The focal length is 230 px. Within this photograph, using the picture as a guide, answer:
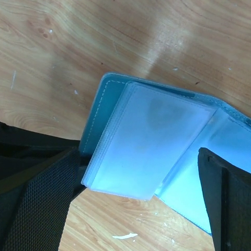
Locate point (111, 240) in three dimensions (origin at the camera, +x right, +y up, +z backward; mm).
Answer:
(-16, -131, -258)

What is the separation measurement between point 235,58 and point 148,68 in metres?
0.06

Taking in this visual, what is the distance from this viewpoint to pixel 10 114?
24.5 cm

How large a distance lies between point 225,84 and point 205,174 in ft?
0.20

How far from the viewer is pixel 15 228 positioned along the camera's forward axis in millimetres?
81

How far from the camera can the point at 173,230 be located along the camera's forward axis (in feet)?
0.69

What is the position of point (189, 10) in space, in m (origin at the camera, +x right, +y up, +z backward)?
(0.039, 0.071, -0.135)

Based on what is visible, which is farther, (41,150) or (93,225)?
(93,225)

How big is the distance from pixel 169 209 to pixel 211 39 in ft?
0.49

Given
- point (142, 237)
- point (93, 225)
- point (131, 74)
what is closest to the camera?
point (131, 74)

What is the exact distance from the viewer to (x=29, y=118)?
0.23 m

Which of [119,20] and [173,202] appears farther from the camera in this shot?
[173,202]

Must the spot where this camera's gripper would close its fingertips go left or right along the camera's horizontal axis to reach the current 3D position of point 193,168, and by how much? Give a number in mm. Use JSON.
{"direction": "right", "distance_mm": 42}

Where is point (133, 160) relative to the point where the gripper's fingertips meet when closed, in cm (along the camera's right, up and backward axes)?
(-0.3, -0.5, -0.2)

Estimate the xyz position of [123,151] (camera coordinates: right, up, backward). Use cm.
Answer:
(-0.1, -1.7, -14.7)

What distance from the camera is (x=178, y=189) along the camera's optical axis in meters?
0.18

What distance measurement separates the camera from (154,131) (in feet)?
0.46

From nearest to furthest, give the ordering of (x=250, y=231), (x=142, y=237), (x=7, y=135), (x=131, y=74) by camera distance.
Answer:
(x=250, y=231)
(x=7, y=135)
(x=131, y=74)
(x=142, y=237)

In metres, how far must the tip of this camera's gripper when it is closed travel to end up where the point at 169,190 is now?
0.05

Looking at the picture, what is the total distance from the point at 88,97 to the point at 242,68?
0.396ft

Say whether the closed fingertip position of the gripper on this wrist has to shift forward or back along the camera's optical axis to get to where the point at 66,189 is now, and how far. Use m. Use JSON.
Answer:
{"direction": "back", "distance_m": 0.020}

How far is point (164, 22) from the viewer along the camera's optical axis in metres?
0.14

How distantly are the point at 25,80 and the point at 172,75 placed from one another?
0.14 m

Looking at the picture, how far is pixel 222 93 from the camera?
14.4 centimetres

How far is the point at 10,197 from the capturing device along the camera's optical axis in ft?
0.26

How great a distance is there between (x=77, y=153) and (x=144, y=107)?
54 millimetres
